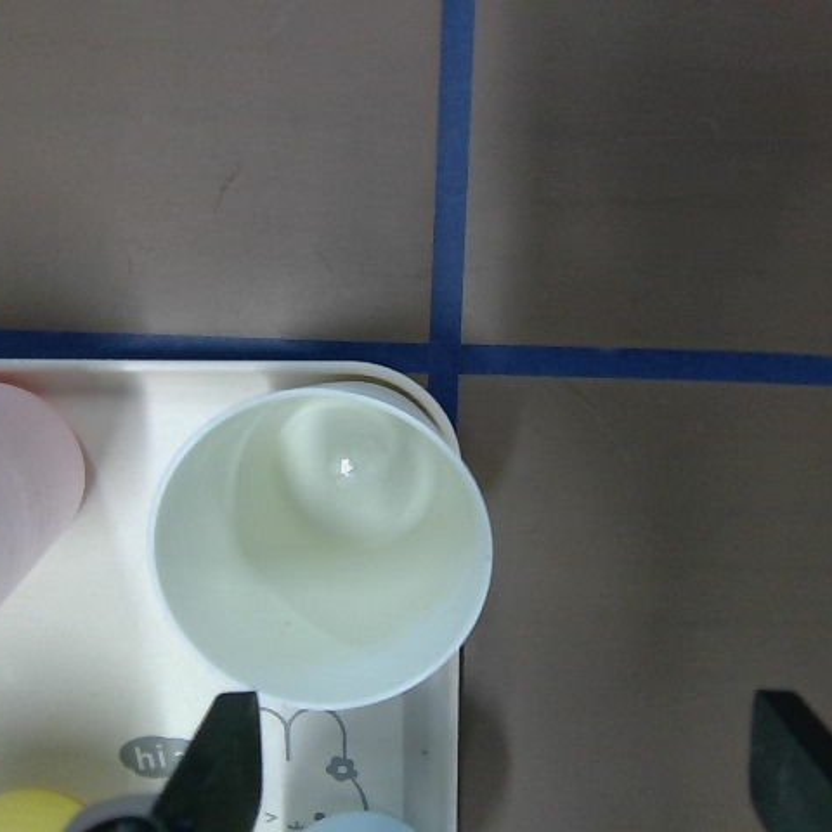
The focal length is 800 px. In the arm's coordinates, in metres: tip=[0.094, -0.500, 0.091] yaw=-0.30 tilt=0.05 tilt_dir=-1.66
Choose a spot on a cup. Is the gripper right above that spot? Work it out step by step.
Cup: at (321, 545)
Going straight down, the gripper lands at: (487, 537)
Gap right in the picture ≈ -0.054 m
Gap up in the picture ≈ 0.000 m
Picture right, in the arm's axes = (cos(yaw), sin(yaw)) = (cos(-0.30), sin(-0.30)) = (0.955, -0.296)
Picture up, in the arm's axes = (-sin(yaw), cos(yaw)) = (0.296, 0.955)
Move = gap right · picture right + gap up · picture up = -0.054 · (0.955, -0.296) + 0.000 · (0.296, 0.955) = (-0.052, 0.016) m
New position = tip + move = (0.094, -0.500) + (-0.052, 0.016) = (0.042, -0.484) m
Distance to move = √((-0.052)² + 0.016²) = 0.054 m
Lined up (within 0.02 m)? 0.054 ≥ 0.02, so no
